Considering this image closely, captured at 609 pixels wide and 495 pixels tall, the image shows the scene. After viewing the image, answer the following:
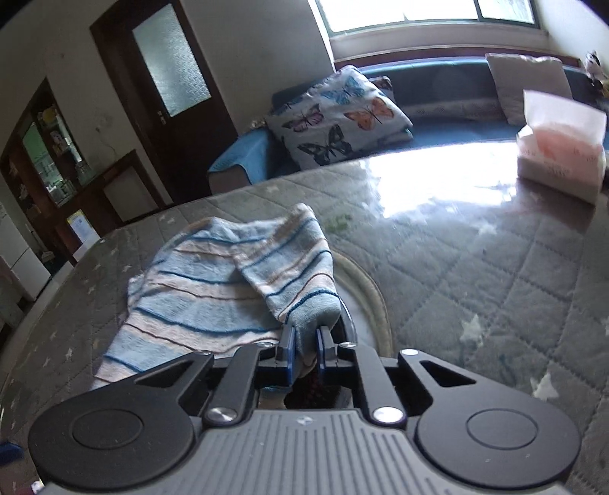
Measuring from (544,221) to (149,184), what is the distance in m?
2.674

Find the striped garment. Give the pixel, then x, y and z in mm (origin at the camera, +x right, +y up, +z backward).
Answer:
(213, 289), at (-97, -27, -292)

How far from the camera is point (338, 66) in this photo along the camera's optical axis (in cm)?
161.9

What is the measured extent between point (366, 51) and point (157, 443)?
246.2 centimetres

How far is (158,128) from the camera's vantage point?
2045mm

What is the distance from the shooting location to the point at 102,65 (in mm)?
1449

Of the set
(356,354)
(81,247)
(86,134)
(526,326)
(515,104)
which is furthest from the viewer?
(81,247)

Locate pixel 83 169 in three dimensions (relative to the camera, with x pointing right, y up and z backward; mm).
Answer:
(-2086, 896, -1962)

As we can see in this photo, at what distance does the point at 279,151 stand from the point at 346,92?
471 mm

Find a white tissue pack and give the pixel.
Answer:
[560, 152]

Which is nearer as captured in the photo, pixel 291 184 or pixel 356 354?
pixel 356 354

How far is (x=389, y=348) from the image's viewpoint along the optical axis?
183mm

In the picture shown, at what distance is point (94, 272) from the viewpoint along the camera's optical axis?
18.77 inches

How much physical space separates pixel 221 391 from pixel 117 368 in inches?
7.81

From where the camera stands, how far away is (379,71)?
4.304ft

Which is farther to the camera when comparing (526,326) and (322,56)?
(322,56)

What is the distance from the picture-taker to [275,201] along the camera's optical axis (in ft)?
1.328

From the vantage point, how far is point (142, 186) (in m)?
2.231

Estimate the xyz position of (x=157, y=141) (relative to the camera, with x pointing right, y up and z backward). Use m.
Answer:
(-1.282, 1.071, -2.062)
